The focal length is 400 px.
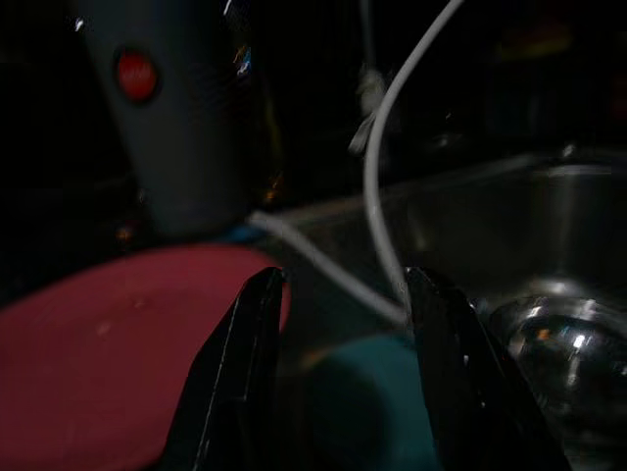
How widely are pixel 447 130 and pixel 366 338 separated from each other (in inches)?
12.91

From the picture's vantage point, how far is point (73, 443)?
18.1 centimetres

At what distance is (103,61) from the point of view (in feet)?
1.178

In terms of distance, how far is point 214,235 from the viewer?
43.7 cm

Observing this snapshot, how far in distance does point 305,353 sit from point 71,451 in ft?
1.141

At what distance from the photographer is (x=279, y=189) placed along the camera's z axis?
0.493m

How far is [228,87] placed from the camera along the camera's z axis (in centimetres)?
41.7

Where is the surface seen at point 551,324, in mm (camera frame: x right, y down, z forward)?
(259, 100, 449)

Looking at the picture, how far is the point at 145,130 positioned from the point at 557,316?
0.477 m

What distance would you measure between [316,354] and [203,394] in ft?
1.517

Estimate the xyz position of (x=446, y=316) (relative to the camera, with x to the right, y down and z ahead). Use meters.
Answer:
(0.025, 0.016, 0.080)

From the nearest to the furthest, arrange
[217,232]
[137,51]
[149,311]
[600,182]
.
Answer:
[149,311] < [137,51] < [217,232] < [600,182]

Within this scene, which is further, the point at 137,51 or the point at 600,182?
the point at 600,182

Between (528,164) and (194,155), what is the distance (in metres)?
0.433

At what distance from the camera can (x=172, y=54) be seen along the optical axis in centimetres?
35.7

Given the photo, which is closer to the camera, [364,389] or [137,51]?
[137,51]

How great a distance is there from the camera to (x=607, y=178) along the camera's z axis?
19.71 inches

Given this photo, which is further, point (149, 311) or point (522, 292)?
point (522, 292)

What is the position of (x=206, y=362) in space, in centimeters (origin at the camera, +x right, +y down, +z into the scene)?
(-2.1, 2.3, 7.4)

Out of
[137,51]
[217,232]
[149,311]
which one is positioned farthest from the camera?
[217,232]

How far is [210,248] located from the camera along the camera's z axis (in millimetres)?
323

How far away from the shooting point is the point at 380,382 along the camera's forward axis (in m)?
0.477

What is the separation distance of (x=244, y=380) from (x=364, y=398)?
1.391 ft
